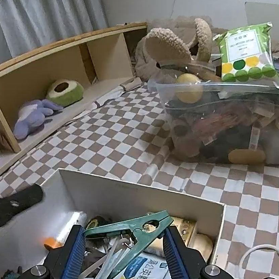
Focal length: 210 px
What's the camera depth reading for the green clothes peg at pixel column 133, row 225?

~0.11 m

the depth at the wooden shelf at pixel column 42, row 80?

~0.89 m

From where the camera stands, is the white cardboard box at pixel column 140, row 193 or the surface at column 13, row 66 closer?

The white cardboard box at pixel column 140, row 193

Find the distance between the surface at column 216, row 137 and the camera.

~0.43 m

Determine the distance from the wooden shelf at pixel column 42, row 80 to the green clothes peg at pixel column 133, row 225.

~0.96 m

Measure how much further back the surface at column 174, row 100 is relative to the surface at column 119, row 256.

~0.31 m

